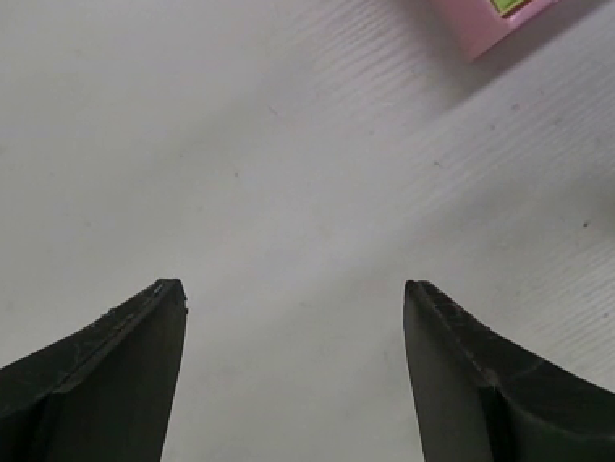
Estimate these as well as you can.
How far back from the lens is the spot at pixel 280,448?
30.9 cm.
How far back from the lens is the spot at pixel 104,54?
29.6 cm.
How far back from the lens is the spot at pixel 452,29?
28.1 cm.
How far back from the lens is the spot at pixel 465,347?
9.8 cm.
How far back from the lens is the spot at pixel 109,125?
30.0 cm.
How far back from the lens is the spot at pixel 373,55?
28.9 cm.
